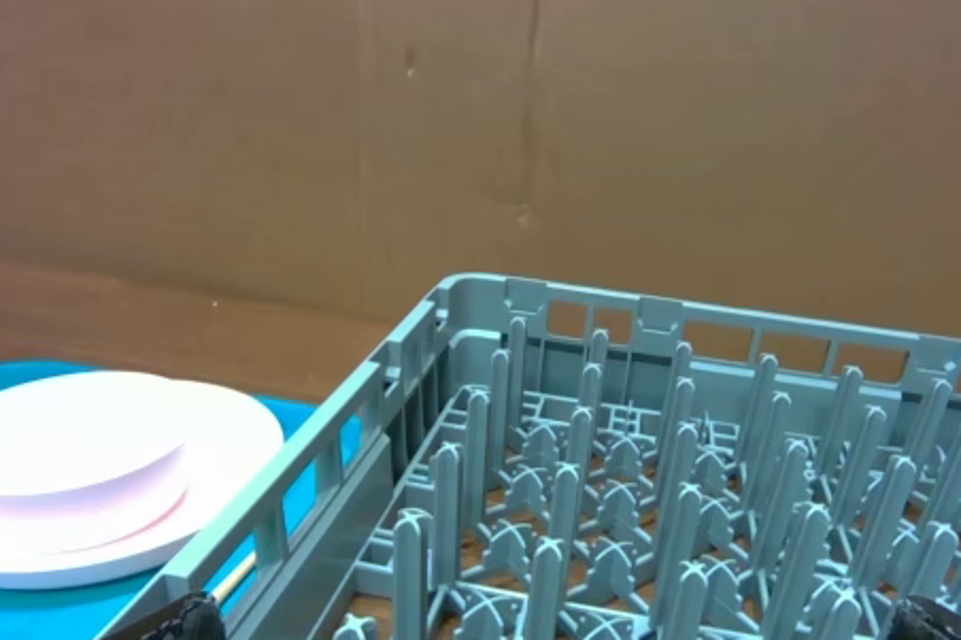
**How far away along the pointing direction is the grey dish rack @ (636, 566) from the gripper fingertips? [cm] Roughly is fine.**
To be level with the grey dish rack @ (636, 566), the gripper must still advance 21 centimeters.

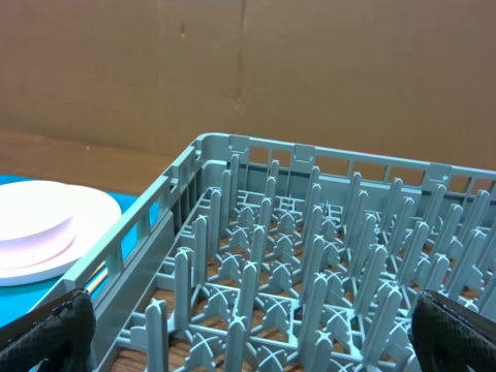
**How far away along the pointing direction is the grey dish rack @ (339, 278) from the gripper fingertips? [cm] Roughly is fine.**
To be level with the grey dish rack @ (339, 278), the gripper must still advance 19 centimeters.

